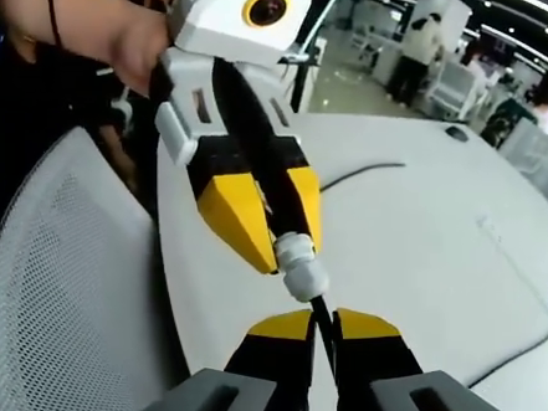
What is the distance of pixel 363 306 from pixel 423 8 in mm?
5657

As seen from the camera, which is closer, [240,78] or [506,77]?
[240,78]

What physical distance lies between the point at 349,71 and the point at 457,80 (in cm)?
208.4

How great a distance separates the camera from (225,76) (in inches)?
5.96

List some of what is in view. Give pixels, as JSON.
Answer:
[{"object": "cable", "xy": [323, 312]}]

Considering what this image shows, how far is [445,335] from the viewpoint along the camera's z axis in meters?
0.262

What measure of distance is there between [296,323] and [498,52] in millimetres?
3916

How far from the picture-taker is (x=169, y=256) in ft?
1.007

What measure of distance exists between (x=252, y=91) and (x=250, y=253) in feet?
0.322

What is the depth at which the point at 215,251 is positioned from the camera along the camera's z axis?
0.324m

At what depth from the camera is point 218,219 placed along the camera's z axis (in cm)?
11.7

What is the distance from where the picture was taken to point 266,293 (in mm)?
294

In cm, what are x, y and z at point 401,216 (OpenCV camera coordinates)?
(22.1, 2.3, 42.0)

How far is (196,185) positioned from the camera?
0.119 m

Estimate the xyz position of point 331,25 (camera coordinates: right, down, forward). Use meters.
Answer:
(1.034, -3.630, 4.310)

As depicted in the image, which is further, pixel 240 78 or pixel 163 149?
pixel 163 149

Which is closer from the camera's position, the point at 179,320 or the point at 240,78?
the point at 240,78

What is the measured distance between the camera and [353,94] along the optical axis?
2908 mm
